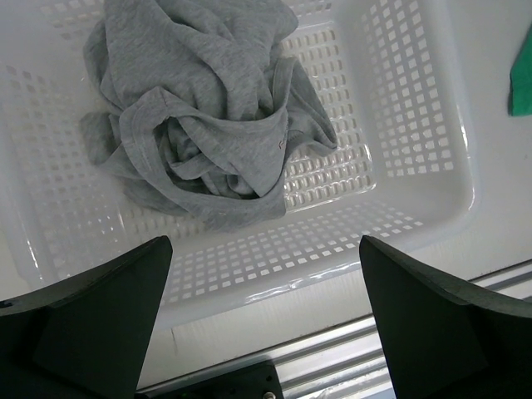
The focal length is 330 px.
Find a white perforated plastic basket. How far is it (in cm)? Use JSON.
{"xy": [379, 60], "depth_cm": 30.9}
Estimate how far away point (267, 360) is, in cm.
35.1
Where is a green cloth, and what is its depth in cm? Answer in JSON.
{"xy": [518, 81], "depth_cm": 36.7}
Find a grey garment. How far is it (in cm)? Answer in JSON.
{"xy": [209, 115], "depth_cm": 20.8}
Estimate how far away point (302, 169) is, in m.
0.341
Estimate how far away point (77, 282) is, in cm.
9.1
